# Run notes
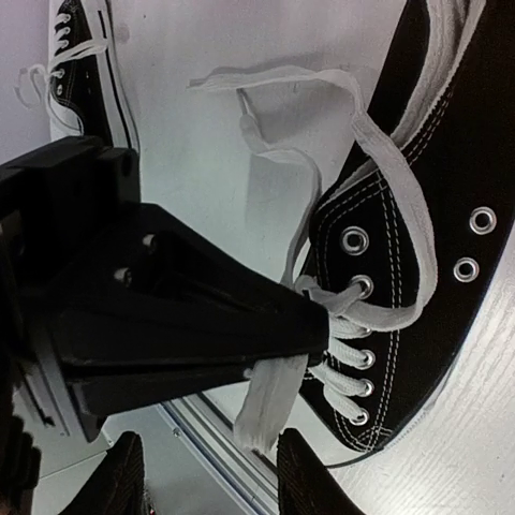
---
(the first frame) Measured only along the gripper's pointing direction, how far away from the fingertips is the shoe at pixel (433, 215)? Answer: 3.3 cm.
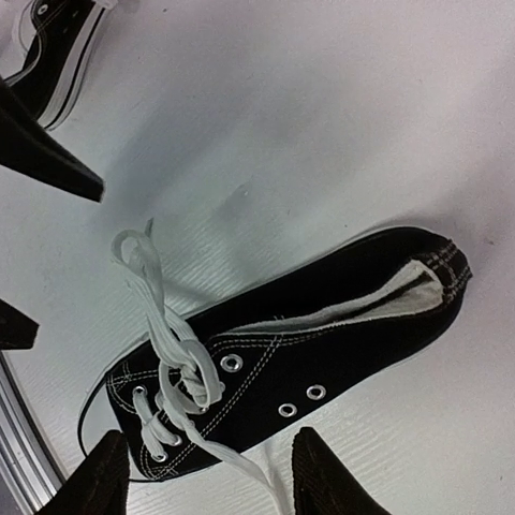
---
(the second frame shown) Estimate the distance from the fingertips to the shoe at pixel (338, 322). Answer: 7.5 cm.
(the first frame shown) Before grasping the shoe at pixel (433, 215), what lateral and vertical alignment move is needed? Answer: Right 6.6 cm, up 5.5 cm.
